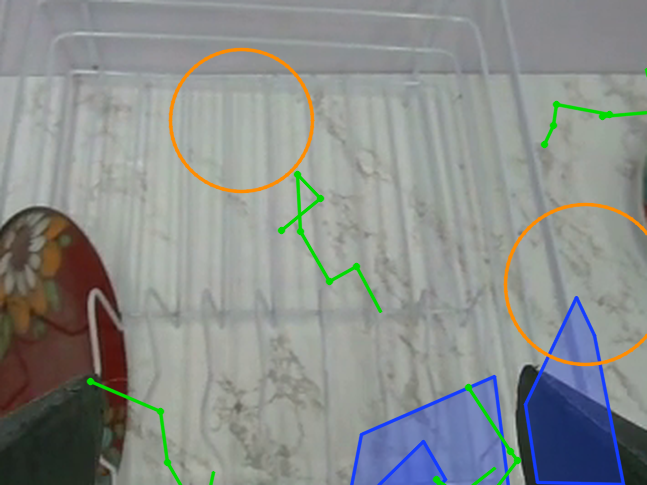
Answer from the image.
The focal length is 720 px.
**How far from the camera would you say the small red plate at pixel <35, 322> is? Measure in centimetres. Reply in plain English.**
The range from the camera to the small red plate at pixel <35, 322> is 34.8 centimeters.

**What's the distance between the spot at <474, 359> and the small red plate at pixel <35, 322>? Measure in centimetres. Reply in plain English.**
The direct distance between the spot at <474, 359> and the small red plate at pixel <35, 322> works out to 27.6 centimeters.

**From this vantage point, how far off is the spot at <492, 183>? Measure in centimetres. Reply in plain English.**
The camera is separated from the spot at <492, 183> by 54.9 centimeters.

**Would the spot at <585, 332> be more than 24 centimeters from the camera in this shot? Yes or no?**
Yes

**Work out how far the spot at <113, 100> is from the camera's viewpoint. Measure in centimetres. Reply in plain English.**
Along the camera's viewing axis, the spot at <113, 100> is 53.9 centimeters out.

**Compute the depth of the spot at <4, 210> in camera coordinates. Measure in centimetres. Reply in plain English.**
Relative to the camera, the spot at <4, 210> sits at a depth of 48.2 centimeters.

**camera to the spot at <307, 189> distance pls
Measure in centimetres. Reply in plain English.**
The camera is separated from the spot at <307, 189> by 52.3 centimeters.

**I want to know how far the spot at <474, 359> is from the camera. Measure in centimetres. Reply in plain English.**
From where the picture was taken, the spot at <474, 359> is about 47.3 centimeters away.

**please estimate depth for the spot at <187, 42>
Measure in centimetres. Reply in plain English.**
The estimated depth of the spot at <187, 42> from the camera is 53.2 centimeters.

